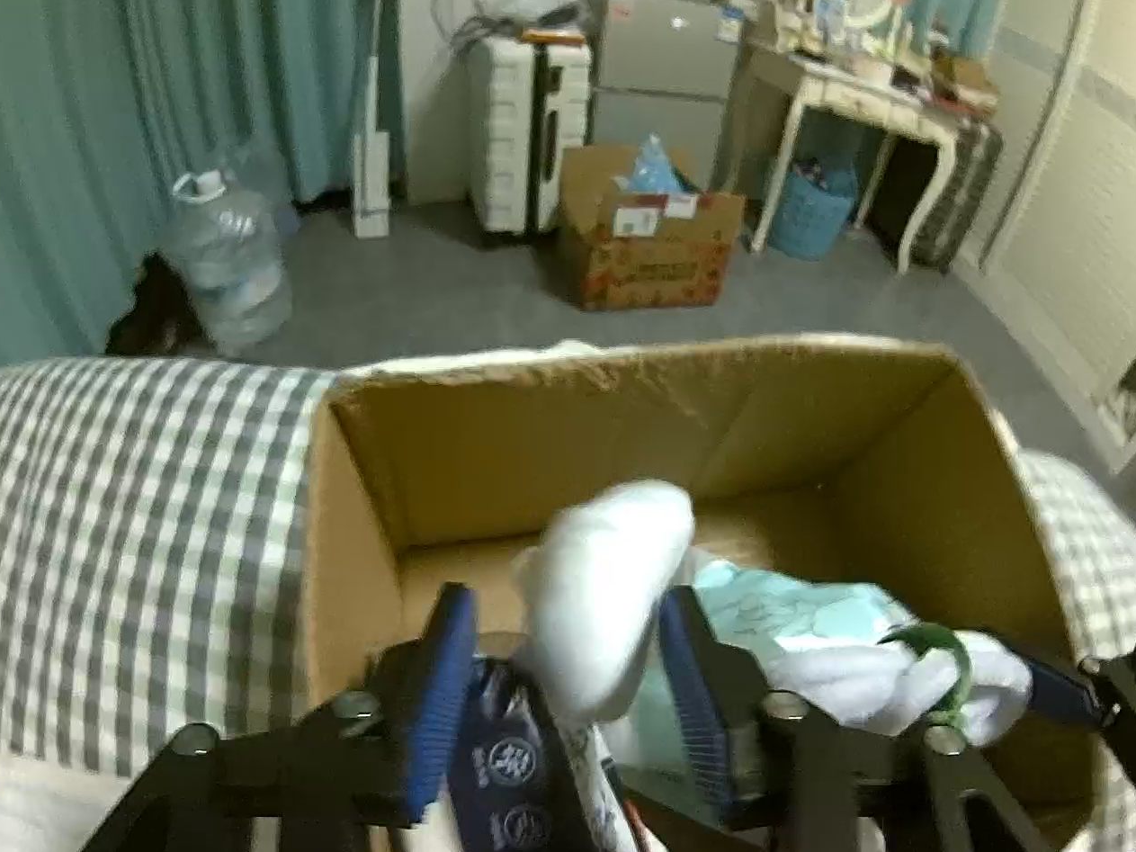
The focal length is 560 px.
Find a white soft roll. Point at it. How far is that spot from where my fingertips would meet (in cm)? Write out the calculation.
Where the fingertips would meet: at (560, 604), depth ≈ 13.1 cm
White soft roll: at (612, 585), depth ≈ 10.7 cm
Forward = object depth − fingertip depth = 10.7 − 13.1 = -2.4 cm
Right of the fingertips ≈ 1.0 cm
Down from the fingertips ≈ -1.0 cm
Total distance = √(forward² + right² + down²) = √((-2.4)² + 1.0² + (-1.0)²) = 2.8 cm
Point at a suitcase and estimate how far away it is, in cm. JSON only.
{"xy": [531, 126], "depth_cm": 129.6}
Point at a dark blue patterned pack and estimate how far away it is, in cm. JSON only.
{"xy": [522, 810], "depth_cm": 10.8}
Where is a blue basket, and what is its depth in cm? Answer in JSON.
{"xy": [814, 211], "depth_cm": 161.6}
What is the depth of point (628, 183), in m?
1.299
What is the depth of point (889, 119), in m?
1.327
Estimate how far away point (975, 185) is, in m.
1.550
